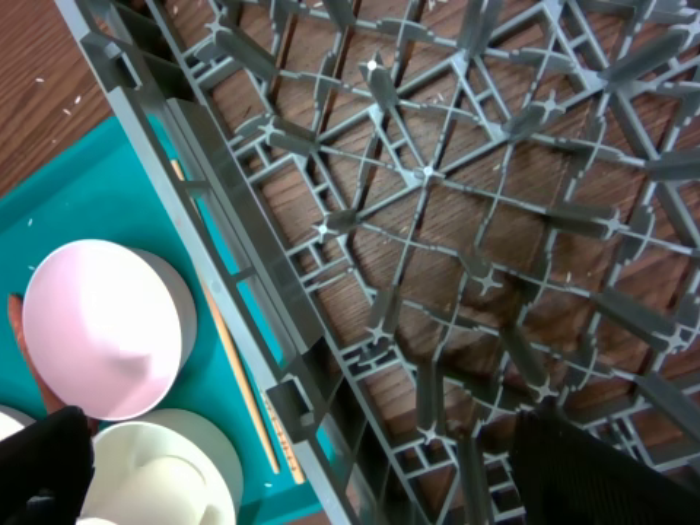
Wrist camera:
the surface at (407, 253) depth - 29.5 centimetres
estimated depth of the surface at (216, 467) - 29.3 centimetres
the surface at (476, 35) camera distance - 23.7 centimetres
